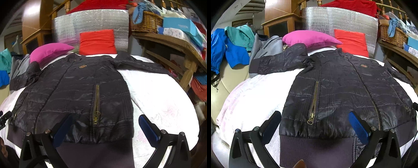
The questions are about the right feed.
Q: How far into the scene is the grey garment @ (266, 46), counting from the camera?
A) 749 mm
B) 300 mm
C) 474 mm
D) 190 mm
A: C) 474 mm
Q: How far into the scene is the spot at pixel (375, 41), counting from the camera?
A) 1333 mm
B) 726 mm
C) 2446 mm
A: B) 726 mm
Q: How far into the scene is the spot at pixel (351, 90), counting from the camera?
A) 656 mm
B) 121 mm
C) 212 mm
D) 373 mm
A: C) 212 mm
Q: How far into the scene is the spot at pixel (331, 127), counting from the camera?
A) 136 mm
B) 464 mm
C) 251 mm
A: A) 136 mm
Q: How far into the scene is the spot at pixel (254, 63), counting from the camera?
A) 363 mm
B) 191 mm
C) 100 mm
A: A) 363 mm
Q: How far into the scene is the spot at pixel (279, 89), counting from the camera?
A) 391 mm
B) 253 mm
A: B) 253 mm
